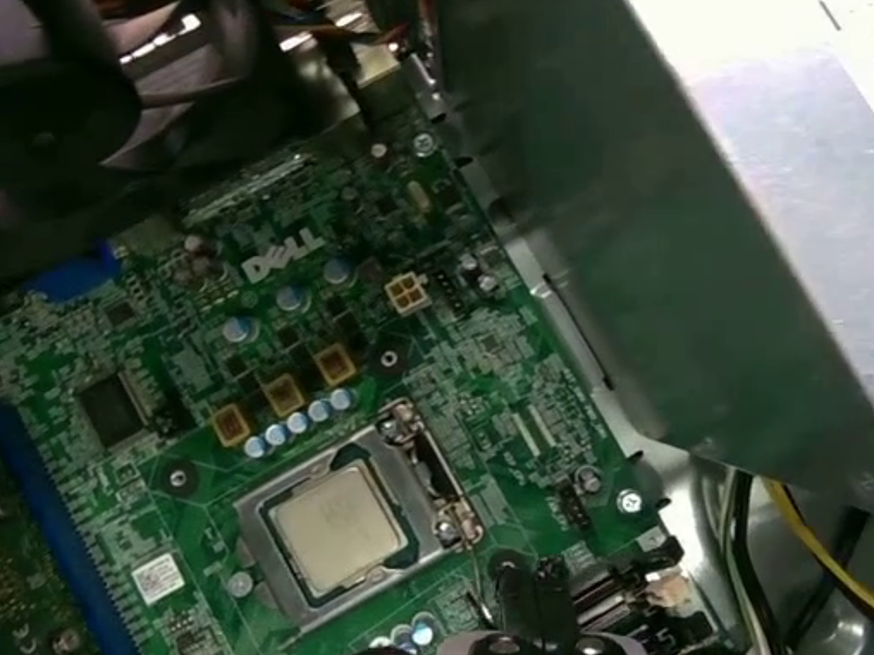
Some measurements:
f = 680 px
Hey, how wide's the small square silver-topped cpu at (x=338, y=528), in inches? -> Approximately 1.3 inches
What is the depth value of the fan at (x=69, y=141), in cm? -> Approximately 12.8 centimetres
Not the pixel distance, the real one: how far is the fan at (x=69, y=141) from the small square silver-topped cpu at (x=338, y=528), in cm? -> Approximately 12.9 centimetres
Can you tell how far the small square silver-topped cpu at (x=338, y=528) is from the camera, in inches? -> Approximately 8.1 inches
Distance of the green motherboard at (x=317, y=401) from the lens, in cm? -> Approximately 21.3 centimetres
